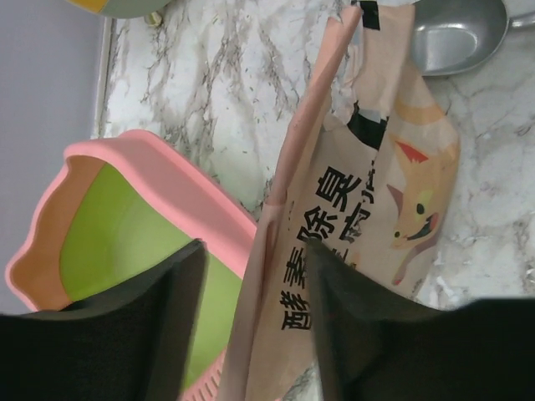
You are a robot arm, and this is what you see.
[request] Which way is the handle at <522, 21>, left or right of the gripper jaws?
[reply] Right
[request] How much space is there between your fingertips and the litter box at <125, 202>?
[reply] 41.3 centimeters
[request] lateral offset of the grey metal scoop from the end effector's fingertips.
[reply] Right: 20.0 centimeters
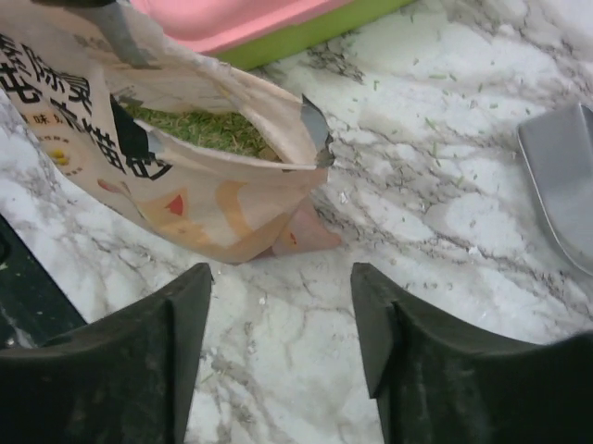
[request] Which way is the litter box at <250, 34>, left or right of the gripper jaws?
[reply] Left
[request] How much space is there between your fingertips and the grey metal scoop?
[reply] 26.6 centimeters
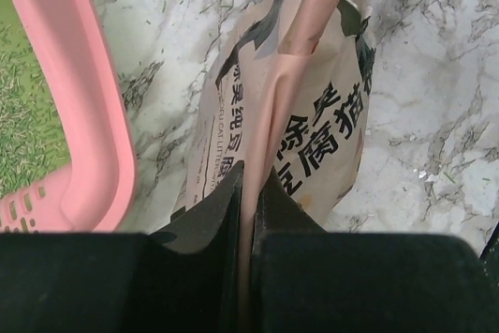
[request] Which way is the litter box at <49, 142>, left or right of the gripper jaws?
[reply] Left
